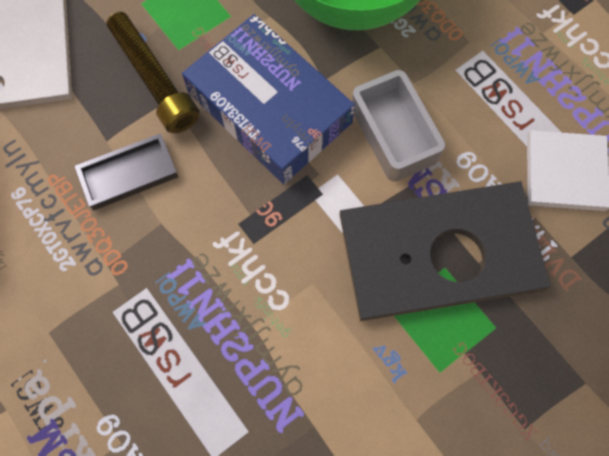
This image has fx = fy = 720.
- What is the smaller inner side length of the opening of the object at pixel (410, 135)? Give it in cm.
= 3.6
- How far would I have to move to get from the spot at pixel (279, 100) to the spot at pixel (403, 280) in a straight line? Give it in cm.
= 16.8
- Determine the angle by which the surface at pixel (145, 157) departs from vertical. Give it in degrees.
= 90
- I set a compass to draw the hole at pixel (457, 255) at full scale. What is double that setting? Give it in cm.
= 4.1
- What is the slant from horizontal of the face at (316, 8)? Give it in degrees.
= 84
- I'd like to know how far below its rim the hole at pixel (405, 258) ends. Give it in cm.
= 0.9
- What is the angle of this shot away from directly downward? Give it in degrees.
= 18
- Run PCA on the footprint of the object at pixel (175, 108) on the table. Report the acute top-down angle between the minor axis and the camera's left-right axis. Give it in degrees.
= 32
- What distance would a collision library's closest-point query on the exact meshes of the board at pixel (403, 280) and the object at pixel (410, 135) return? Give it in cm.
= 2.0
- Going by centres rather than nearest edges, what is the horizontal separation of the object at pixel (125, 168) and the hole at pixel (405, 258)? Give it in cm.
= 22.7
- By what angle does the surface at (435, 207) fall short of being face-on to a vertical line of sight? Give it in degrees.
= 0
